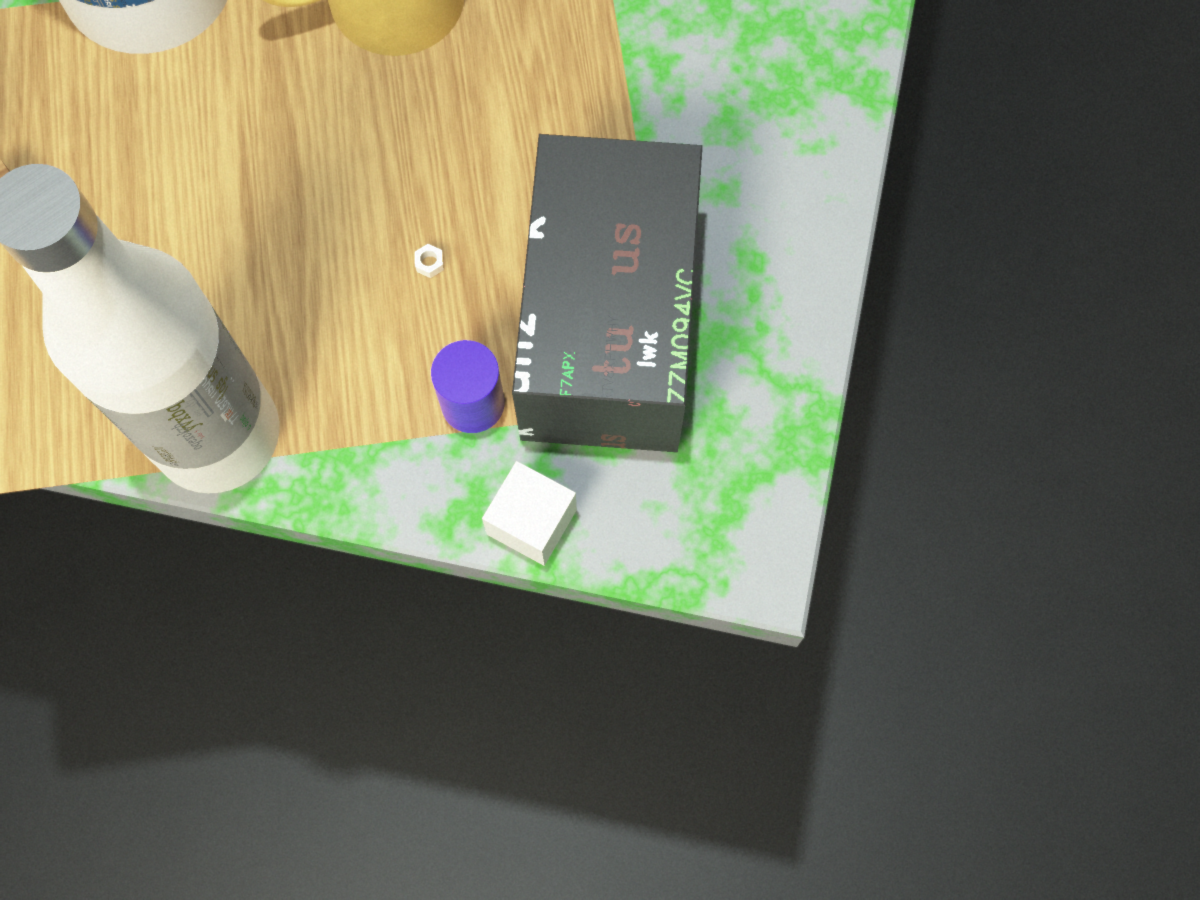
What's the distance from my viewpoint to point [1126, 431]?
Roughly 1363 mm.
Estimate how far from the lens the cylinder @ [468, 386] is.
Roughly 651 mm.
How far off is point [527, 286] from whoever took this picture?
Roughly 637 mm.
